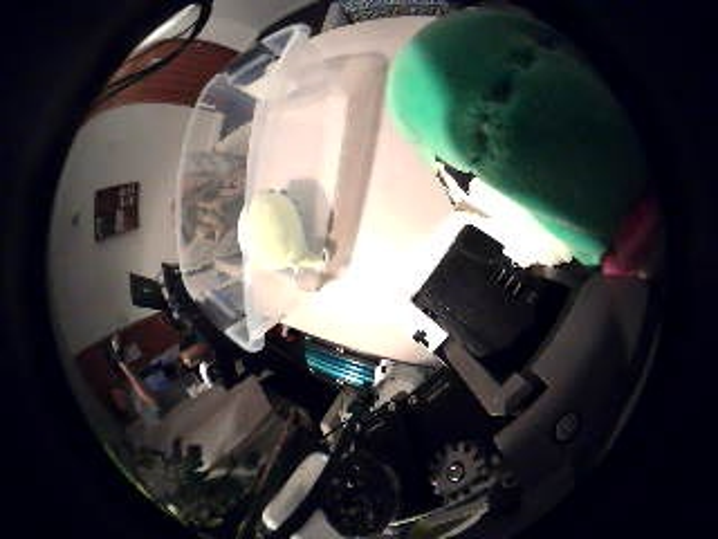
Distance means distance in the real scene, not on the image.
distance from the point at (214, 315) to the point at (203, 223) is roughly 21 cm
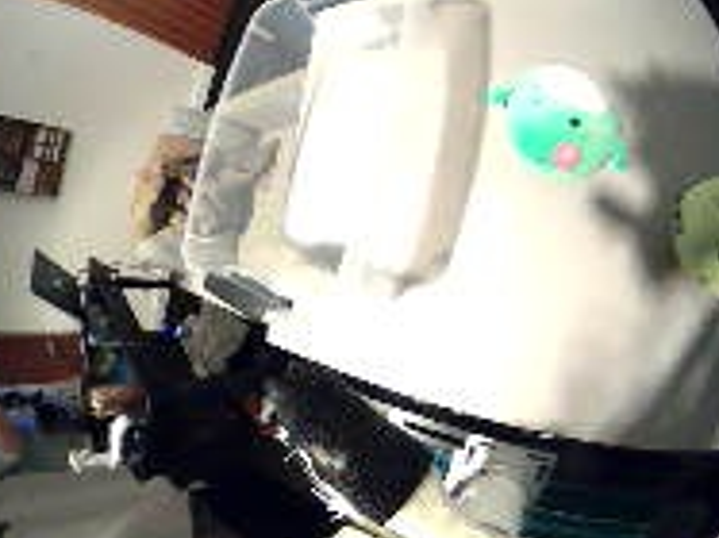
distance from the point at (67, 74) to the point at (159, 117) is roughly 89 cm
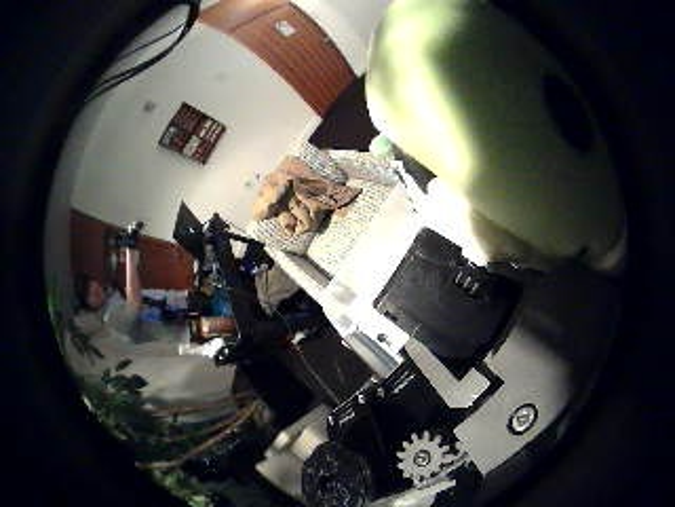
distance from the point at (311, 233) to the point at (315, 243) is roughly 7 cm
